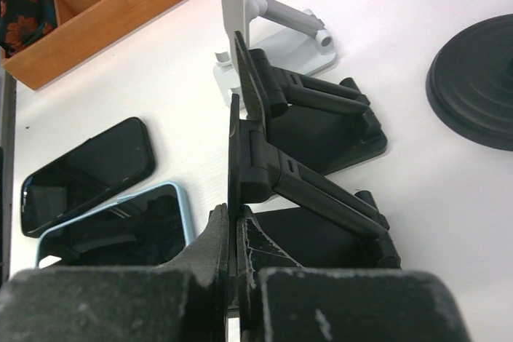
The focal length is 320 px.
If air were blown at the phone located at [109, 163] from the photo's middle outward, which way would the phone be pushed, left or right?
left

Which border of the frame, right or left, lies nearest the phone?
left

